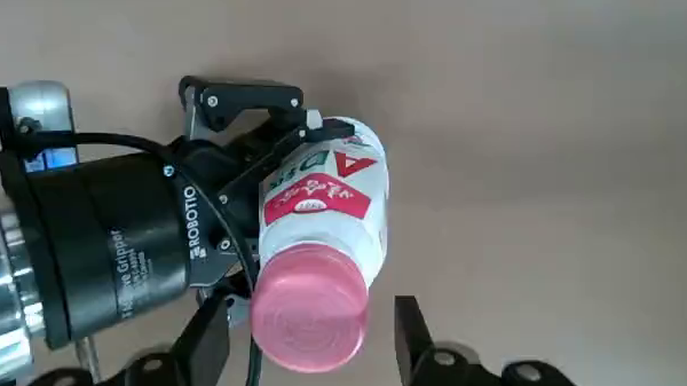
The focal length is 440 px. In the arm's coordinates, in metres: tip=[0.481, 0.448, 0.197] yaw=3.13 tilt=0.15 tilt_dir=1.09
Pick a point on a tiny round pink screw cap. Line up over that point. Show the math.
Tiny round pink screw cap: at (310, 321)
Spot straight below the gripper: (313, 310)
Offset right in the image ≈ 0.001 m
Offset up in the image ≈ 0.003 m
Image right, in the arm's axes = (cos(yaw), sin(yaw)) = (cos(3.13), sin(3.13)) = (-1.000, 0.012)
Image up, in the arm's axes = (-sin(yaw), cos(yaw)) = (-0.012, -1.000)
Move = offset right · image right + offset up · image up = 0.001 · (-1.000, 0.012) + 0.003 · (-0.012, -1.000) = (-0.001, -0.003) m
Target = tip + move = (0.481, 0.448) + (-0.001, -0.003) = (0.480, 0.445) m
Length of the move = √((-0.001)² + (-0.003)²) = 0.003 m
Lined up already (within 0.02 m)? 0.003 < 0.02, so yes
